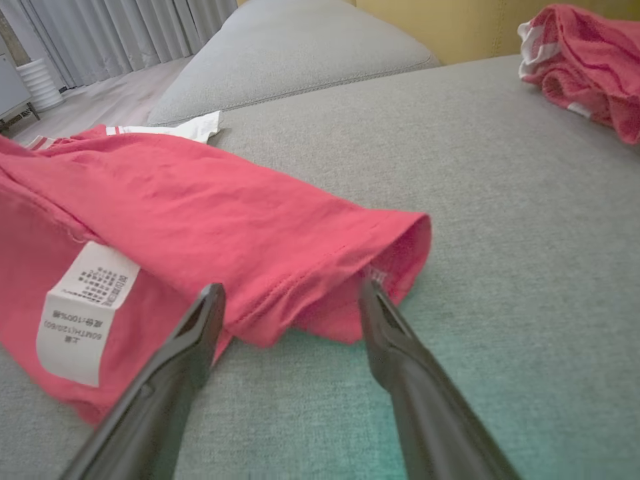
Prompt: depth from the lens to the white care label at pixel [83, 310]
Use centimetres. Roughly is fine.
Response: 12 centimetres

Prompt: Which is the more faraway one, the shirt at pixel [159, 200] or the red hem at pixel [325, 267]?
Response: The shirt

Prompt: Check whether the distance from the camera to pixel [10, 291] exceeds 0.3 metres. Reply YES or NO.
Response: NO

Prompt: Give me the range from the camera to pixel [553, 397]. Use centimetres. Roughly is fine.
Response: 12 centimetres

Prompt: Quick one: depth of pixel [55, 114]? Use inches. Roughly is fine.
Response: 95 inches

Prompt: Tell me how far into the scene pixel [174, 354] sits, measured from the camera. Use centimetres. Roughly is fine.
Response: 7 centimetres

